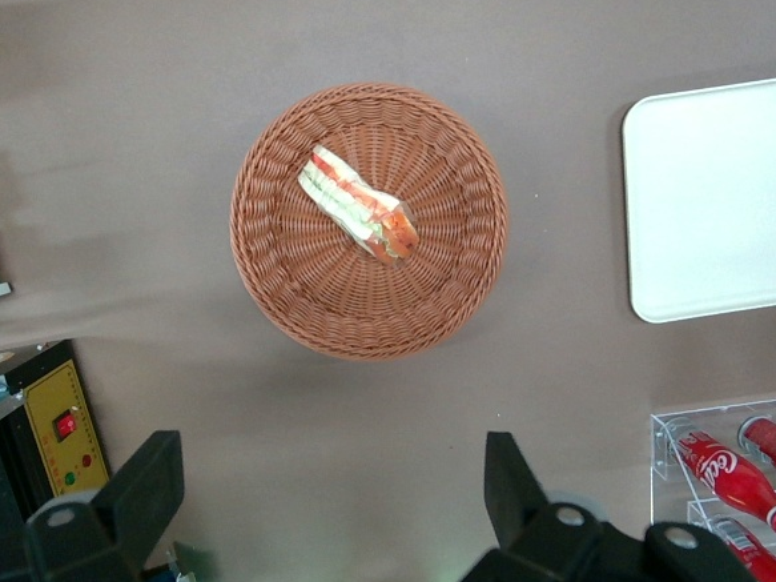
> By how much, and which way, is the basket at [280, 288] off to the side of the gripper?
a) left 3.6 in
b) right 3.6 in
a)
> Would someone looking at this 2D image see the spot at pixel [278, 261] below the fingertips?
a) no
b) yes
a)
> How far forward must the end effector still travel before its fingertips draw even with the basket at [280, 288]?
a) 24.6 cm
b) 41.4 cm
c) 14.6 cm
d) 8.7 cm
b)
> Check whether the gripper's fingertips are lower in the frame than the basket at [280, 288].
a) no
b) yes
b)
